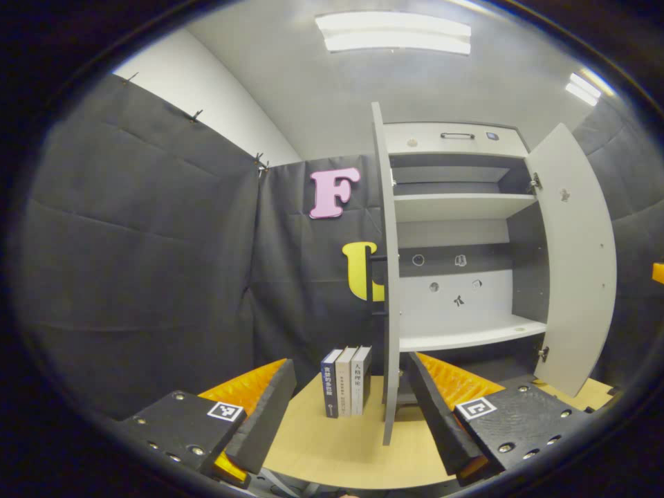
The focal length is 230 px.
The spot at pixel 208,232 has a depth from the camera of 89 centimeters.
From the camera, the grey ceiling at 336,90 is more distant than the spot at pixel 408,310 by 81 centimeters.
In the depth comparison of the spot at pixel 275,336 and the spot at pixel 447,95, the closer one is the spot at pixel 275,336.
In this photo, of the spot at pixel 274,234 and the spot at pixel 307,146, the one closer to the camera is the spot at pixel 274,234.
The spot at pixel 308,220 has a depth from the camera of 118 centimeters.
